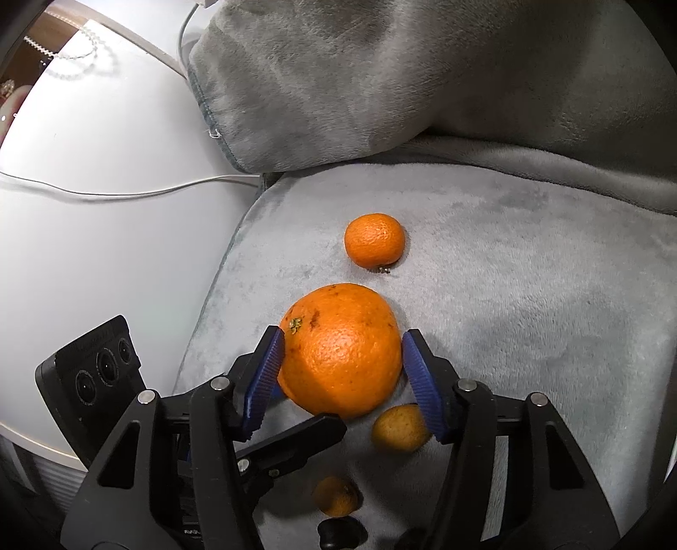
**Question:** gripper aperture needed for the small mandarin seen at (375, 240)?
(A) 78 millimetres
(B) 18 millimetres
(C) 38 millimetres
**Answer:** (C) 38 millimetres

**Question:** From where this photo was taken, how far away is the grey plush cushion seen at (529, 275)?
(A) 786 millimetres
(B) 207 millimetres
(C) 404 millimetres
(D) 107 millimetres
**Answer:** (D) 107 millimetres

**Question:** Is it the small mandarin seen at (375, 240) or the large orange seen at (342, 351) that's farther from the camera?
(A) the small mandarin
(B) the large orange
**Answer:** (A) the small mandarin

